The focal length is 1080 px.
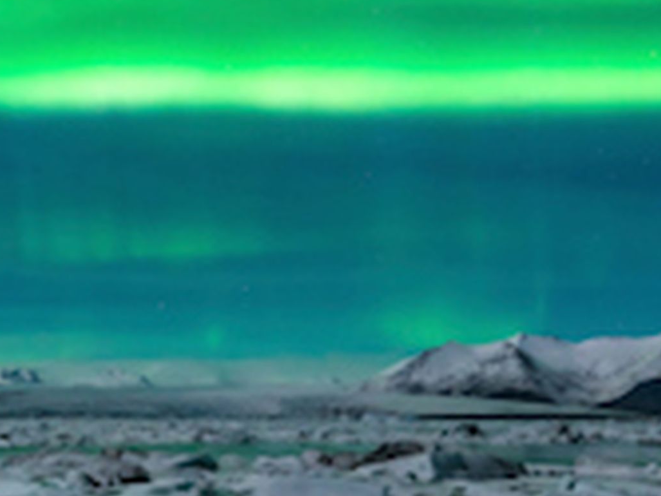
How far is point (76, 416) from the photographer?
58.6 meters

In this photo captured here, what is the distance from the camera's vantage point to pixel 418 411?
8141 centimetres

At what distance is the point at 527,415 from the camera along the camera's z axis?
81.0 m

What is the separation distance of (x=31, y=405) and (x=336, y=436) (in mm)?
35419

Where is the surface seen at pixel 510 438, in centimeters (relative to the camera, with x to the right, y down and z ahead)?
(686, 788, 4598)

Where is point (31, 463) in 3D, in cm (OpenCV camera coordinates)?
(-651, 471, 2236)

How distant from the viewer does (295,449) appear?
115 ft

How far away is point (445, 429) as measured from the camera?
166ft

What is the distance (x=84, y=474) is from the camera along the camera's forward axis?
18.2 metres

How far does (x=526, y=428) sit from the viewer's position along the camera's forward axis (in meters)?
53.9

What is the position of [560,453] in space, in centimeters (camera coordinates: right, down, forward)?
(662, 636, 3474)

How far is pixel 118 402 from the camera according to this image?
2938 inches

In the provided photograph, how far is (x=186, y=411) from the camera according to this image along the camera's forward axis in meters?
68.8
